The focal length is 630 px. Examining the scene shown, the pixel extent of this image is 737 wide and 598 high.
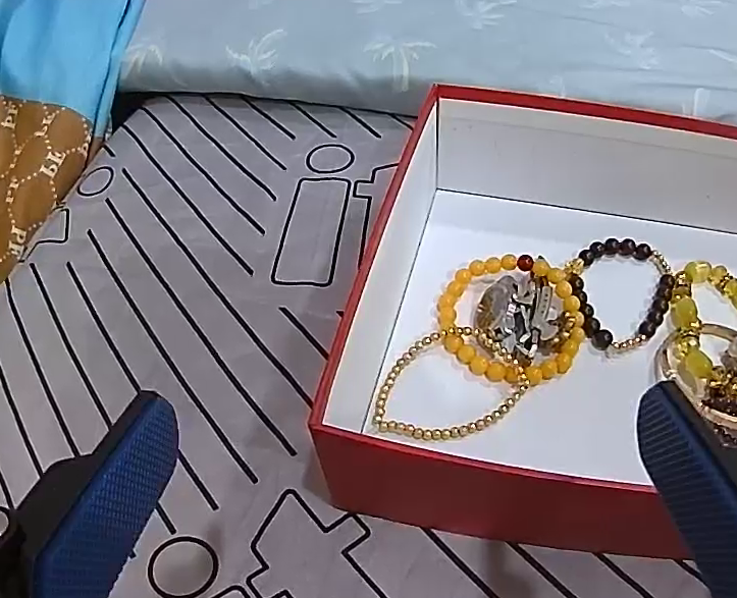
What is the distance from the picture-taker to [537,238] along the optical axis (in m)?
0.299

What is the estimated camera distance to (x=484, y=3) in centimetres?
38.9

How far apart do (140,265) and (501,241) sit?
179 millimetres

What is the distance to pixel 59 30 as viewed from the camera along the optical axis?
0.367m

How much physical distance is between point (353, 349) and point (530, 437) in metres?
0.081

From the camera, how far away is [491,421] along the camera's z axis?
0.239 metres

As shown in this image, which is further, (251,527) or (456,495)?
(251,527)

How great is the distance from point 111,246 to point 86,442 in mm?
114

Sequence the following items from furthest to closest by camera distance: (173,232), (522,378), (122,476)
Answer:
1. (173,232)
2. (522,378)
3. (122,476)

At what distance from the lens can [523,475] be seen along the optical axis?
15.8cm

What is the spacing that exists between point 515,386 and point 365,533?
0.084 meters

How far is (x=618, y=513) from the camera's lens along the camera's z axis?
0.167 metres

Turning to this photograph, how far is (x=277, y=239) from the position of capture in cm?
30.8

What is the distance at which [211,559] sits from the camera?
20.9cm

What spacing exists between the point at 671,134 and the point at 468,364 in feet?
0.470

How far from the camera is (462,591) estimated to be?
0.199m

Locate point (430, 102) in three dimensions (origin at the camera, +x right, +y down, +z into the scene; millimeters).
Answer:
(28, -90, 275)

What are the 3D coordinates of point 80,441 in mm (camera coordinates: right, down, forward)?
(-120, 63, 239)

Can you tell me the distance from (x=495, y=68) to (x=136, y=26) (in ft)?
0.832

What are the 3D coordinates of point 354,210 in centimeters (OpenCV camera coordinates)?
(-0.7, -4.5, 31.9)

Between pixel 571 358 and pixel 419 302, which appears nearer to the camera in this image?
pixel 571 358

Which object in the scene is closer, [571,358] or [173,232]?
[571,358]

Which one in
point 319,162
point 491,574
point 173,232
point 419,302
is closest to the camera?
point 491,574
